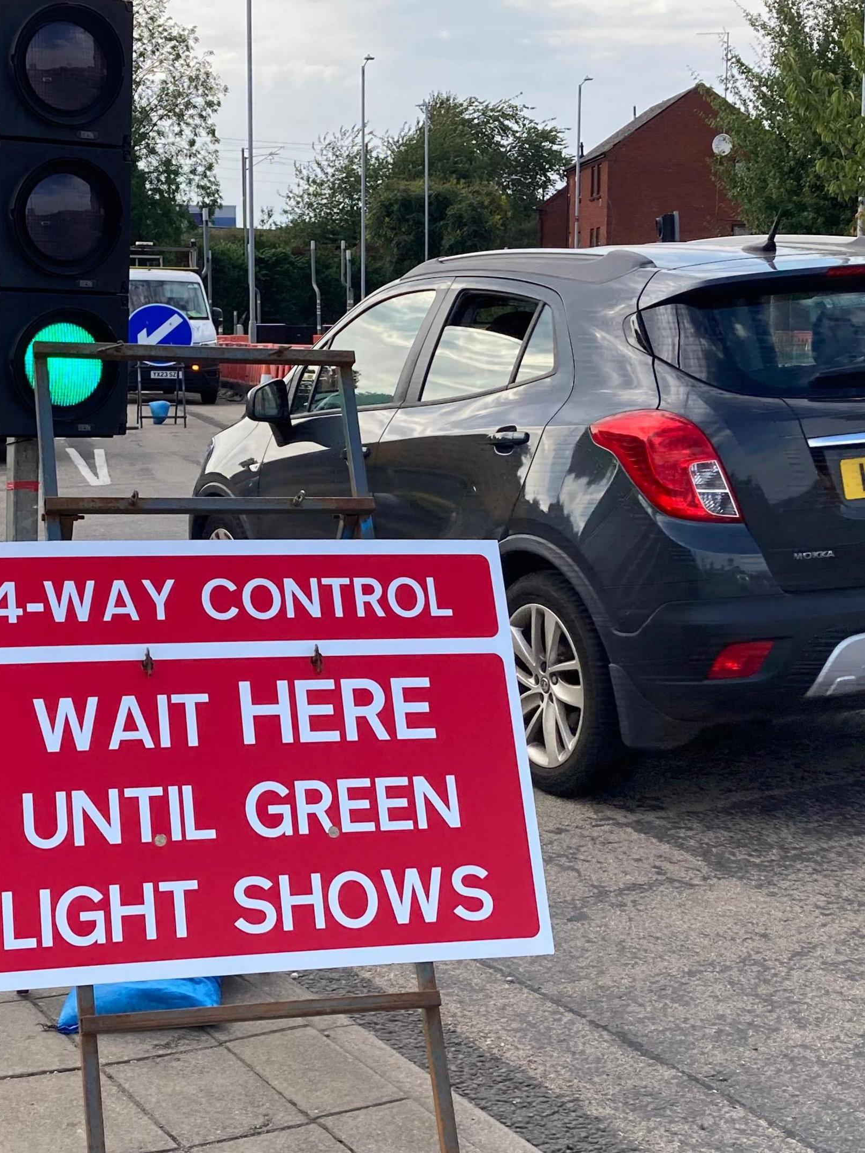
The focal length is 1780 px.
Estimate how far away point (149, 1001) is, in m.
3.84
